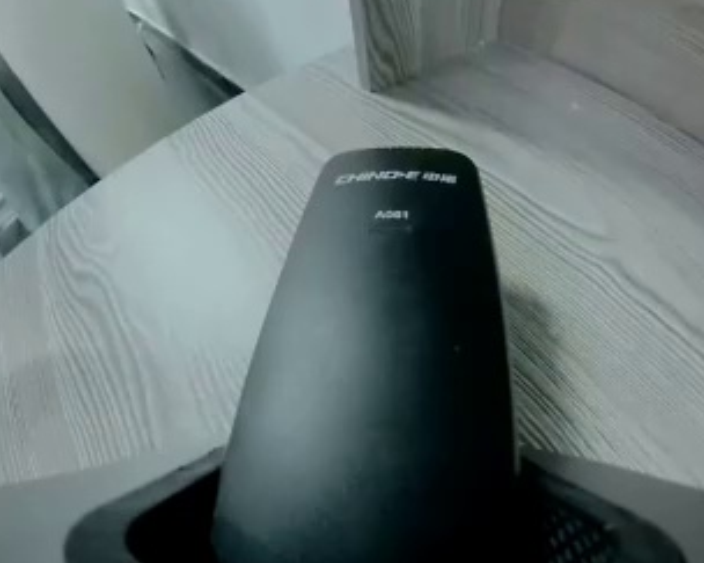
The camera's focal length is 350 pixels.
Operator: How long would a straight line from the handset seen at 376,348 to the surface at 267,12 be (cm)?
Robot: about 67.6cm
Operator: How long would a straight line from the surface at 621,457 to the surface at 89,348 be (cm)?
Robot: about 21.9cm
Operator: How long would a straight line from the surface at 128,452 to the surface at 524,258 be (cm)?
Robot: about 17.6cm
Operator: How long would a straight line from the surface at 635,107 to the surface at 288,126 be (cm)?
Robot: about 22.6cm
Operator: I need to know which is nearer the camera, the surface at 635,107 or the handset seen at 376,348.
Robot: the handset seen at 376,348
